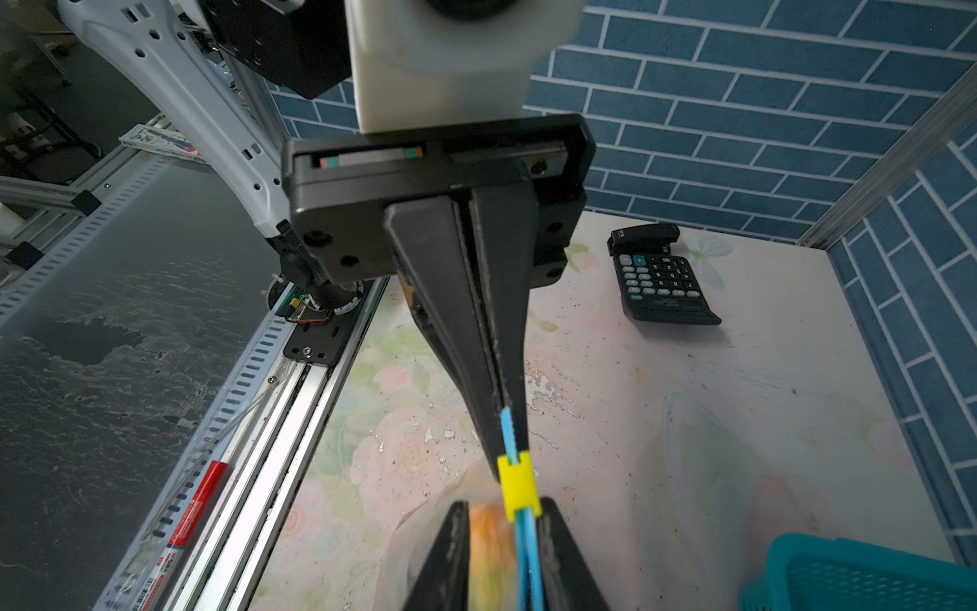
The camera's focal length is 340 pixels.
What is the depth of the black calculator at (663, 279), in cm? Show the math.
Physical span ≈ 15.6 cm
Opposite edges: (649, 224), (674, 322)
Span in the image = √((674 - 649)² + (322 - 224)²) = 101 px
Distance from the camera = focal length · physical span / span in the image = 340 · 15.6 / 101 = 52.5 cm
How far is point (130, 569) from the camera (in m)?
0.33
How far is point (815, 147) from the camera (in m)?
0.52
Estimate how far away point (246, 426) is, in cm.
40.6
